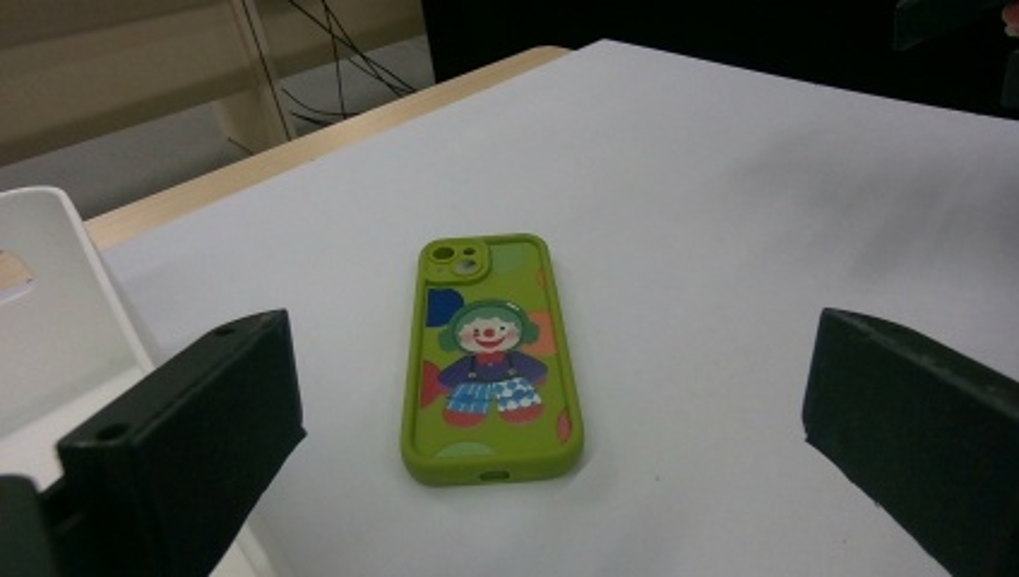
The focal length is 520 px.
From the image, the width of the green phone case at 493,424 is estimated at 7.4cm.
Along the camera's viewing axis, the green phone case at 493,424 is 22.0cm out.
